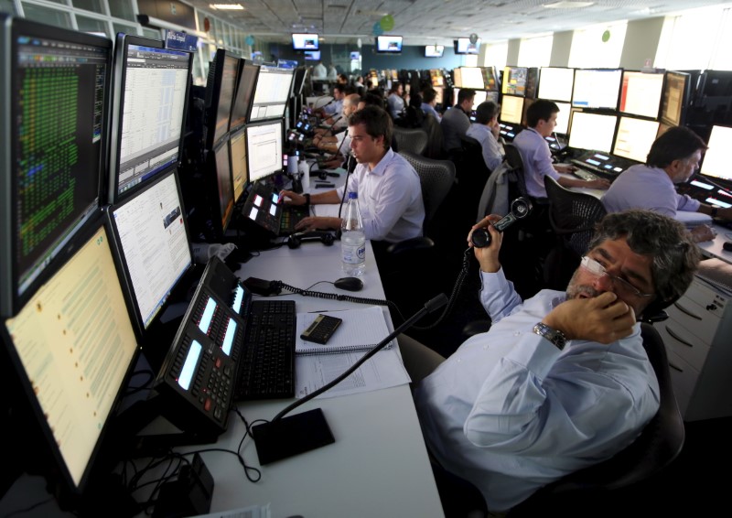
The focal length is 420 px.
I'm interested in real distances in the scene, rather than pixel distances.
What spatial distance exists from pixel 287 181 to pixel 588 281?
2308 millimetres

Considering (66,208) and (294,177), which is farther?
(294,177)

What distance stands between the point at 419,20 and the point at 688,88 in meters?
11.5

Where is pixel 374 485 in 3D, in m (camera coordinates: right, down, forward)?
(0.02, 0.44, 0.82)

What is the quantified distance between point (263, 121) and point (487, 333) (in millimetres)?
1960

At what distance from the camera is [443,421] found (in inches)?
43.2

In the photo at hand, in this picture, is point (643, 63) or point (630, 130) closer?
point (630, 130)

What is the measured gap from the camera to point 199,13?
36.0ft

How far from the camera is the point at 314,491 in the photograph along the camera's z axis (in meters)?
0.81

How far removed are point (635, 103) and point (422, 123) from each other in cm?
307

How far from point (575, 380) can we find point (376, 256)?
4.51ft

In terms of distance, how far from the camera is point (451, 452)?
1.08 m

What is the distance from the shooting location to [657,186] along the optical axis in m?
2.25

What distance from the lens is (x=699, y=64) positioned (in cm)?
942

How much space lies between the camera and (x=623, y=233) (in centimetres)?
106

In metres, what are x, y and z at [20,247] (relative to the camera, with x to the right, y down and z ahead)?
(-0.42, -0.01, 0.51)

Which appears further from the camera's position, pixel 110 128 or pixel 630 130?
pixel 630 130

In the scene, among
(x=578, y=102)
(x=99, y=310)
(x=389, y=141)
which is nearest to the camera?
(x=99, y=310)

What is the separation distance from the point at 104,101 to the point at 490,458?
110cm

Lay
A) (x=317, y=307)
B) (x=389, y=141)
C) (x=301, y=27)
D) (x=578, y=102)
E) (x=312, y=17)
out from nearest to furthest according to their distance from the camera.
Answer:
1. (x=317, y=307)
2. (x=389, y=141)
3. (x=578, y=102)
4. (x=312, y=17)
5. (x=301, y=27)

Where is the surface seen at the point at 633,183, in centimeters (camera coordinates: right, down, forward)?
(146, -41, 231)

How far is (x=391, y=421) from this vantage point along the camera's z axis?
38.3 inches

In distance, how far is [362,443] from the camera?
92 centimetres
